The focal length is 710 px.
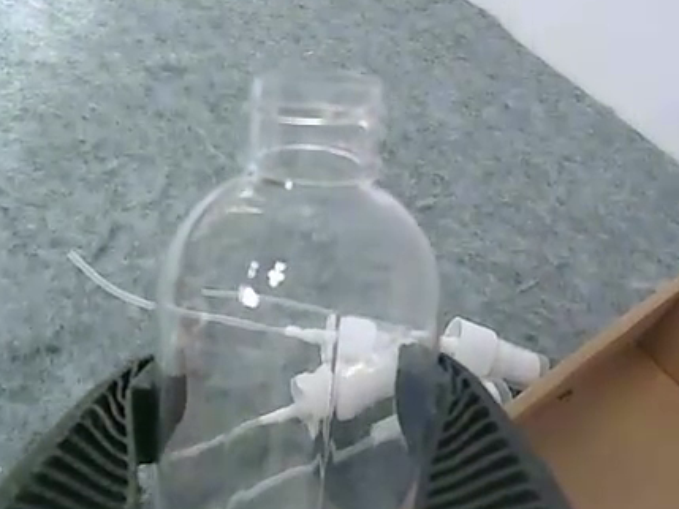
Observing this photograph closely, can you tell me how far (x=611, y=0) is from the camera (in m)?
0.458

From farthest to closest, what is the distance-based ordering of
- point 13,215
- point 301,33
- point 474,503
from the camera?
point 301,33
point 13,215
point 474,503

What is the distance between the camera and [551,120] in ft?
1.439

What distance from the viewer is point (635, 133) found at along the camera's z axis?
460mm

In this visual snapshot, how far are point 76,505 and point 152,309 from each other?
19.7 centimetres

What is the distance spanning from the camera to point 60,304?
0.270 meters

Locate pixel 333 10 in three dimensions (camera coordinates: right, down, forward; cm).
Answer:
(-0.4, -15.5, 44.7)

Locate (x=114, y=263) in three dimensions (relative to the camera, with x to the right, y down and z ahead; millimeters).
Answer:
(-91, 4, 288)

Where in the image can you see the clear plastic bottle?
[296,258]

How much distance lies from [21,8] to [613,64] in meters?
0.363

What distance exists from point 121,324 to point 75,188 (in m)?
0.069

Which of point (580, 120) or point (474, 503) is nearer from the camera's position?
point (474, 503)

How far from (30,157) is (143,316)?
0.301 ft

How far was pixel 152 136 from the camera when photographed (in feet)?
1.088

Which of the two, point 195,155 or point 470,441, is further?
point 195,155

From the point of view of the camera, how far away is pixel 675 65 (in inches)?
17.69

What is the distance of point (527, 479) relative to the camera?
93 mm

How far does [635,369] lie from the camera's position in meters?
0.329
